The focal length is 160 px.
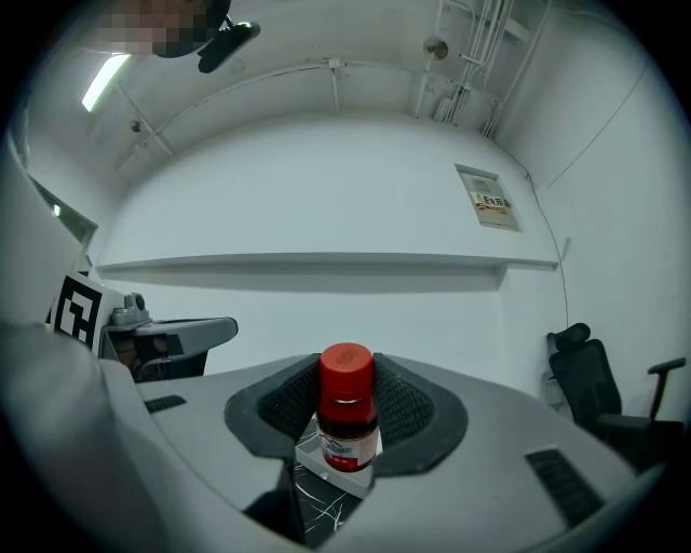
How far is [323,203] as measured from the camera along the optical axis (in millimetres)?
824

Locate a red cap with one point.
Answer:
(347,373)

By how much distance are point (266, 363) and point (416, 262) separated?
3.138 feet

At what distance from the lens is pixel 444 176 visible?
2.948 ft

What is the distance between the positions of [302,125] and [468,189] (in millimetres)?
1467

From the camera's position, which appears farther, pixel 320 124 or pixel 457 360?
pixel 320 124

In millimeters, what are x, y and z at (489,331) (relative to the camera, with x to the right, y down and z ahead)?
(848, 340, 758)

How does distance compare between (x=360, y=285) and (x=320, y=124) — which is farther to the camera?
(x=320, y=124)

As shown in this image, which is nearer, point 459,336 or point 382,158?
point 459,336

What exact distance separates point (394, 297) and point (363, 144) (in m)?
1.096

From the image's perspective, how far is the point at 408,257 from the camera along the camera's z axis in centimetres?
78.4

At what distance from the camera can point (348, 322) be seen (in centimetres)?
80.1

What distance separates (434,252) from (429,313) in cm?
32.8

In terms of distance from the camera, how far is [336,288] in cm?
85.2

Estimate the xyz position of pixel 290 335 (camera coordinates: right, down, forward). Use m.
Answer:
(-0.289, 0.315, 0.782)

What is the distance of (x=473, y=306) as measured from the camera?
0.808 metres

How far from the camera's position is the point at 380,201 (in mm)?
824

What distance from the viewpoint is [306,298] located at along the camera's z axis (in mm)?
838
